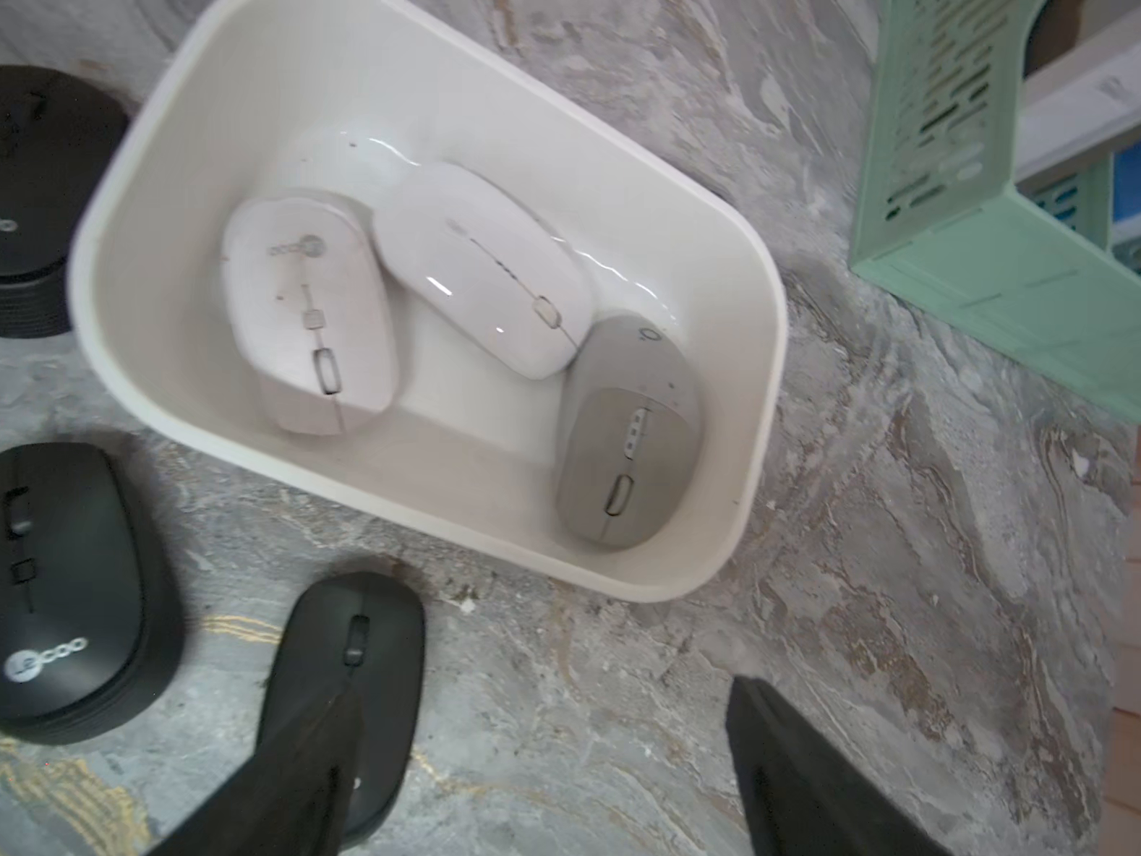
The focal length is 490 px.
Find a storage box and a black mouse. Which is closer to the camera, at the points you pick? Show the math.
Storage box: at (749, 421), depth ~ 22.1 cm
Black mouse: at (351, 638), depth ~ 19.1 cm
Compare the depths: 19.1 < 22.1
Closer to the camera: black mouse
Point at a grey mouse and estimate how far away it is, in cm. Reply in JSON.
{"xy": [622, 442], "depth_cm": 22.4}
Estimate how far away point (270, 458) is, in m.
0.15
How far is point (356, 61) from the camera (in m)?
0.20
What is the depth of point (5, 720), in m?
0.16
